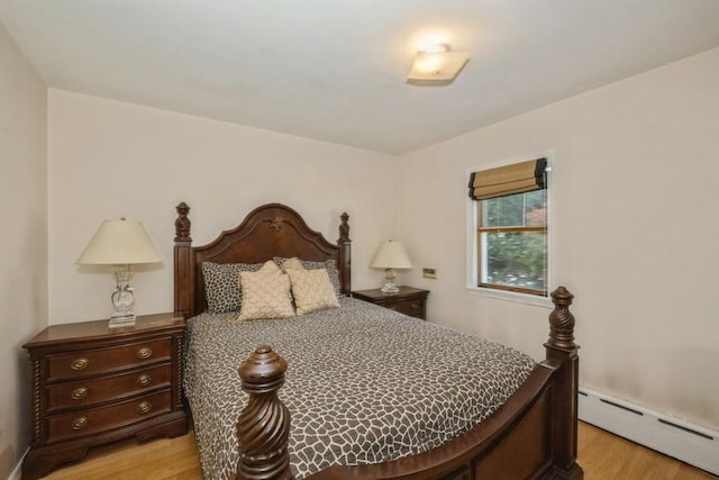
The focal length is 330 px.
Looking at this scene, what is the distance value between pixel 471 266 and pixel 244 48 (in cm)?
257

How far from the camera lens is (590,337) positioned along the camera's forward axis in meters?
2.34

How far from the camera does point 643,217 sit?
6.88 ft

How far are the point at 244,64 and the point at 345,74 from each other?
2.01 ft

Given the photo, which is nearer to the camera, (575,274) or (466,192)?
(575,274)

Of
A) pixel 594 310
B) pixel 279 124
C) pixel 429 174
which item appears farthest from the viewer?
pixel 429 174

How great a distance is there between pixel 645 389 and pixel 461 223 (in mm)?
1826

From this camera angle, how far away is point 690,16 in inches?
61.1

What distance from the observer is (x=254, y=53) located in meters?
1.84

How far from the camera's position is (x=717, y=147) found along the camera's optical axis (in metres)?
1.83

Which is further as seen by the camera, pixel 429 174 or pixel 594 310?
pixel 429 174

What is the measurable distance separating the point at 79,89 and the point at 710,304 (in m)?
4.22

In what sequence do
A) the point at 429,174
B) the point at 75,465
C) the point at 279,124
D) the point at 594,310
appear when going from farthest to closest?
the point at 429,174 > the point at 279,124 > the point at 594,310 > the point at 75,465

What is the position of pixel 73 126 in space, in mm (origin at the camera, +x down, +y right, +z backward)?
(-806, -2031, -2330)

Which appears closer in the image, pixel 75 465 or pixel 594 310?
pixel 75 465

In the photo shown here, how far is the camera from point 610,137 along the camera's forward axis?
7.35 feet

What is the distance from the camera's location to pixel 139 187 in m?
2.55

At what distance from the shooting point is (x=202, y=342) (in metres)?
1.98

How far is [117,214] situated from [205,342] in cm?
131

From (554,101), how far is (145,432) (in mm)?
3660

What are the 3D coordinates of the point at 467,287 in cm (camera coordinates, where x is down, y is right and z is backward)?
(46, 106, -321)

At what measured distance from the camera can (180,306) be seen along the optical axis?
261 centimetres

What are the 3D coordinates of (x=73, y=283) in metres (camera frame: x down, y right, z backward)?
(0.31, -2.02, -2.32)
